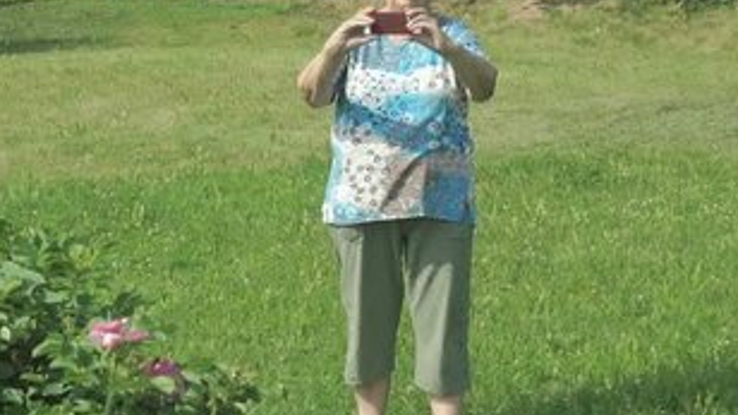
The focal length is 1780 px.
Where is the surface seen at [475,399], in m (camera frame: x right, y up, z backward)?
(0.37, -0.66, -6.13)

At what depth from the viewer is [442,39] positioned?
16.8ft

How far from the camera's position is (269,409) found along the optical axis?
604 centimetres

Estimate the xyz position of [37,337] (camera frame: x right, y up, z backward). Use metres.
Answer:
(-0.63, -0.25, -3.35)

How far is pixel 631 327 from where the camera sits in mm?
6980

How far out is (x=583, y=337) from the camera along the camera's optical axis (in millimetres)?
6867

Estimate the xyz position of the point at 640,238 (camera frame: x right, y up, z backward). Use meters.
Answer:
(1.31, -0.15, -8.69)

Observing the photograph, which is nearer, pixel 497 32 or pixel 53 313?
pixel 53 313

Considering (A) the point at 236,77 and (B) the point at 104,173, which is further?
(A) the point at 236,77

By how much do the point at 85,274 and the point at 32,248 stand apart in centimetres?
12

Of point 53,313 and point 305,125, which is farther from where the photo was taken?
point 305,125

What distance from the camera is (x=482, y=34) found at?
21.8 metres

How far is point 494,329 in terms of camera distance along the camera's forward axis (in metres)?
7.01

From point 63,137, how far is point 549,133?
3608mm

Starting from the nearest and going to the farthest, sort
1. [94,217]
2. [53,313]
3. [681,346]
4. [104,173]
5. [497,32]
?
1. [53,313]
2. [681,346]
3. [94,217]
4. [104,173]
5. [497,32]

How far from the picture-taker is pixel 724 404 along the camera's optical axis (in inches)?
232

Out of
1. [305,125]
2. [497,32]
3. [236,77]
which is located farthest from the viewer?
[497,32]

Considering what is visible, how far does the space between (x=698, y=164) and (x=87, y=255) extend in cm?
772

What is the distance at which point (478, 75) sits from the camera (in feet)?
17.1

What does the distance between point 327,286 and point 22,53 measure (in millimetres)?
13078

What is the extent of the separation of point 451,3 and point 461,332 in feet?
61.5

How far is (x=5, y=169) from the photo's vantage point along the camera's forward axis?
38.8 feet

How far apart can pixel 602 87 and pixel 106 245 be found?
41.1ft
